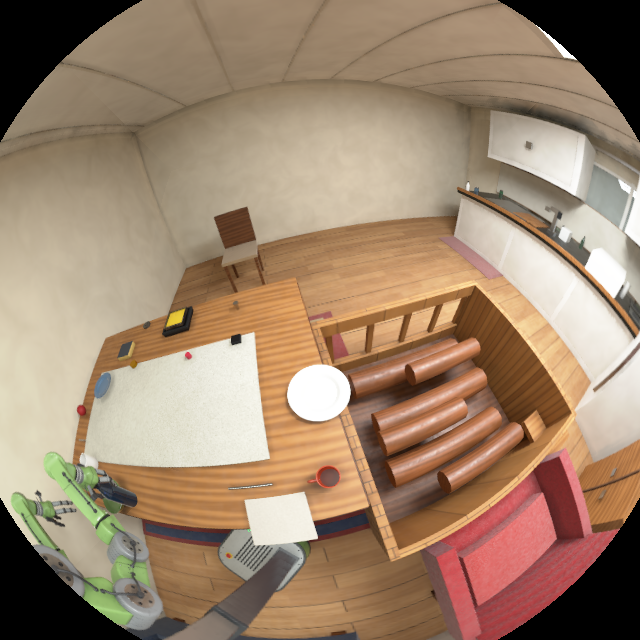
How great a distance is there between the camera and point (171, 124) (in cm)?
173.5

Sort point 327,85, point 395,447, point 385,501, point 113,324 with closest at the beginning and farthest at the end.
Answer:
point 395,447
point 385,501
point 113,324
point 327,85

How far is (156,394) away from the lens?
0.91 meters

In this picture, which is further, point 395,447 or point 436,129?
point 436,129

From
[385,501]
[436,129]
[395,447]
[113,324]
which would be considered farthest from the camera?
[436,129]

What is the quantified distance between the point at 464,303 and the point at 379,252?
1791 millimetres

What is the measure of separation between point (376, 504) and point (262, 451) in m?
0.48

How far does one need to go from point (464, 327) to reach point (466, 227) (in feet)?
8.09

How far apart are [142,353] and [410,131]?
4702 mm

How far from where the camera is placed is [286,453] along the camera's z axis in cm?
72.0

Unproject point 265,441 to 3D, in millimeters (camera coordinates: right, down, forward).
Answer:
(-211, 470, 747)

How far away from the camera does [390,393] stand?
1454 millimetres

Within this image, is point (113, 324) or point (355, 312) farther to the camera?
point (113, 324)

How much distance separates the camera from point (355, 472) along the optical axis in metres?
0.65

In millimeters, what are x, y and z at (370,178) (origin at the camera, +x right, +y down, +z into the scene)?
(872, -2444, 3201)

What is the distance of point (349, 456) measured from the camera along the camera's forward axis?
69.3 cm

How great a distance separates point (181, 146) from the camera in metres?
2.05

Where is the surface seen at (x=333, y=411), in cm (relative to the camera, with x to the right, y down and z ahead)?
(5.3, 35.6, 80.8)

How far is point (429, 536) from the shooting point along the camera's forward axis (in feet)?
1.48

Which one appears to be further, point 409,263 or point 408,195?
point 408,195

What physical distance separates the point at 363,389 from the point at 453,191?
4.74 meters

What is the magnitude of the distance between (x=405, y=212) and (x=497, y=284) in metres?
2.33

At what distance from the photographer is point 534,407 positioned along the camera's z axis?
0.86m
